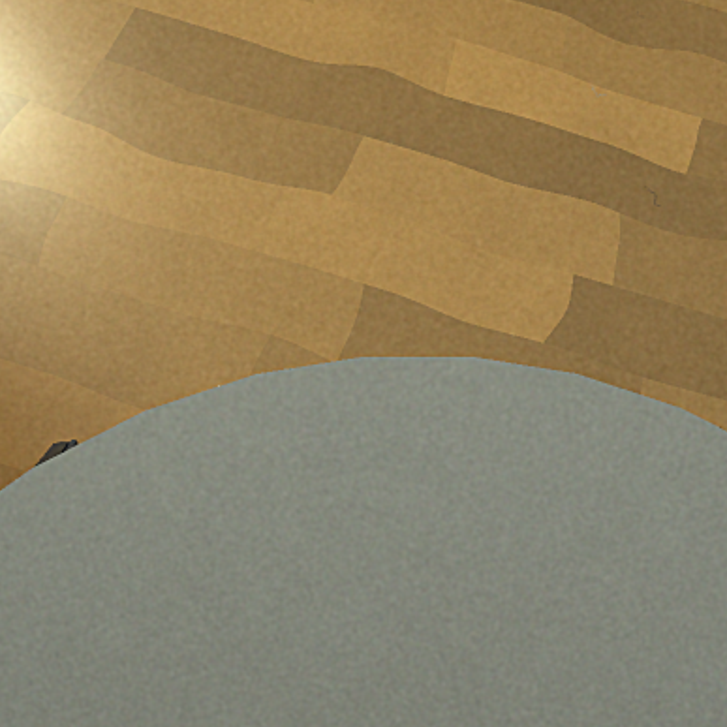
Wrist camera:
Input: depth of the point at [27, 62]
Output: 21.2 centimeters
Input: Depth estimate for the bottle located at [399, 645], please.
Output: 1.6 centimeters
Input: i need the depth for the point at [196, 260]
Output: 19.0 centimeters
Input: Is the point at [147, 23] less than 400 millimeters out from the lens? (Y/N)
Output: Y
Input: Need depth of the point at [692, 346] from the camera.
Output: 18.8 centimeters
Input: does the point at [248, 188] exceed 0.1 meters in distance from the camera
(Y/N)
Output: Y
